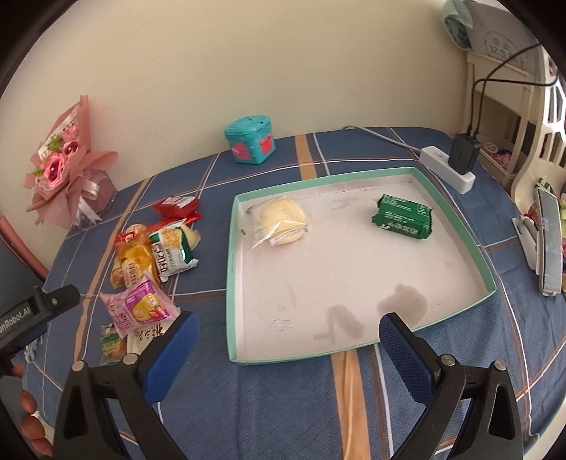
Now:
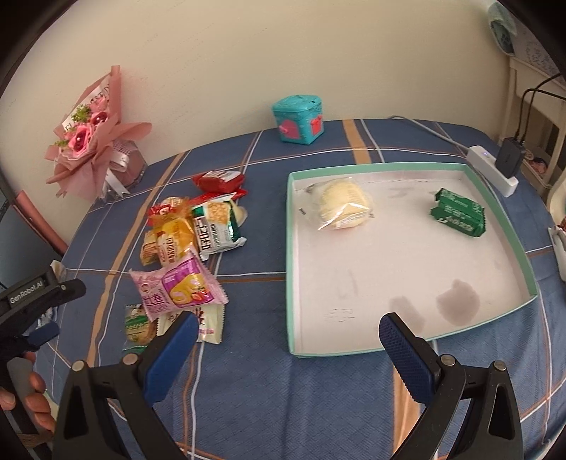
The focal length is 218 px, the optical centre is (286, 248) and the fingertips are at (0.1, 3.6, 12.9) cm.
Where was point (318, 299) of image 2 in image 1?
[259, 312]
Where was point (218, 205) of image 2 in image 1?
[171, 231]
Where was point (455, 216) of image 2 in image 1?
[396, 221]
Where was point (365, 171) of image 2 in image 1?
[307, 186]
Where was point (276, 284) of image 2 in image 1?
[223, 300]
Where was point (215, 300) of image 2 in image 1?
[171, 317]
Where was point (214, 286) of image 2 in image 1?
[168, 304]
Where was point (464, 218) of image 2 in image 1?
[406, 222]
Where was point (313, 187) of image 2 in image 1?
[251, 209]
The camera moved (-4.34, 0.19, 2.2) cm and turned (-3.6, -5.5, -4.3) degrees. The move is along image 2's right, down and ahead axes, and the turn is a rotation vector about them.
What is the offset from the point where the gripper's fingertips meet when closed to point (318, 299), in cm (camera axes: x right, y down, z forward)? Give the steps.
Same point in image 1: (259, 312)
Lens distortion: small
Without the rotation = (259, 312) rotated by (3.6, 5.5, 4.3) degrees = (276, 296)
Parallax in x = 276 − 318 = -42 px
Pixels from centre = 276 − 286 = -10 px
Depth = (focal length × move right − pixels from centre × move ahead) ÷ parallax = (218 × (-4.34) − (-10) × 2.2) ÷ (-42) = (-946.12 − (-22)) ÷ (-42) = -924.12 ÷ (-42) = 22.0 cm
Right of the camera ≈ 3.3 cm
Down from the camera ≈ 5.3 cm
From the fingertips = (right, down, depth) − fingertips = (3.3, 5.3, 22.0) − (0.1, 3.6, 12.9) = (3.2, 1.7, 9.1) cm
Between the fingers? no
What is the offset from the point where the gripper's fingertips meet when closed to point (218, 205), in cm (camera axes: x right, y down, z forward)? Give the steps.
Same point in image 1: (171, 231)
Lens distortion: too large to triangulate
Depth ≈ 25.0 cm
Right of the camera ≈ -8.3 cm
Down from the camera ≈ -5.3 cm
From the fingertips = (right, down, depth) − fingertips = (-8.3, -5.3, 25.0) − (0.1, 3.6, 12.9) = (-8.4, -8.9, 12.1) cm
Between the fingers? no
